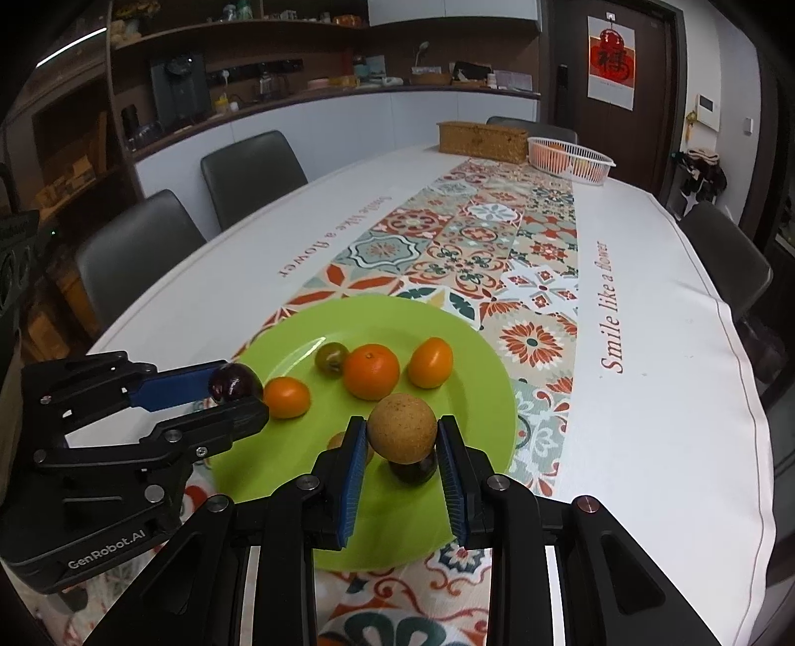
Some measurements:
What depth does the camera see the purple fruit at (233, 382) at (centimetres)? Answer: 12.4 centimetres
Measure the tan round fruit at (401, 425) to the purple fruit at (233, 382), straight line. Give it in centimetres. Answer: 8.0 centimetres
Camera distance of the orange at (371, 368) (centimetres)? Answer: 20.0 centimetres
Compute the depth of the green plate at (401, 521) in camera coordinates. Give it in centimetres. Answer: 14.9 centimetres
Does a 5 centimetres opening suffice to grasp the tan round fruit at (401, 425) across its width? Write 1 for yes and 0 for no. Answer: 1
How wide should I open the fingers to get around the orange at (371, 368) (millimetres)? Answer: 39 millimetres
